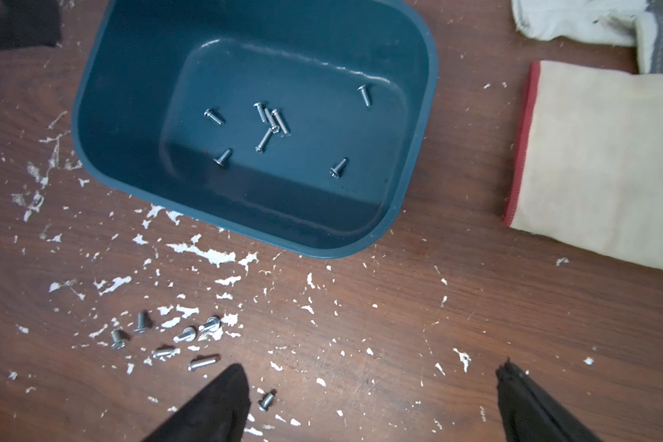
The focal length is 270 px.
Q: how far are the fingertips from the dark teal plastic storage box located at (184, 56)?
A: Around 30.7cm to the dark teal plastic storage box located at (184, 56).
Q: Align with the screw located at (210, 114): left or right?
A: That's left.
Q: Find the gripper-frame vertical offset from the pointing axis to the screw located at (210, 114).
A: In the gripper's own frame, the vertical correction needed to align with the screw located at (210, 114) is 6.8cm up.
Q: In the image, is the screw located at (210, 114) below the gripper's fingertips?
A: No.
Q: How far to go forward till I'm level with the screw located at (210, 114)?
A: 20.3cm in the pointing direction.
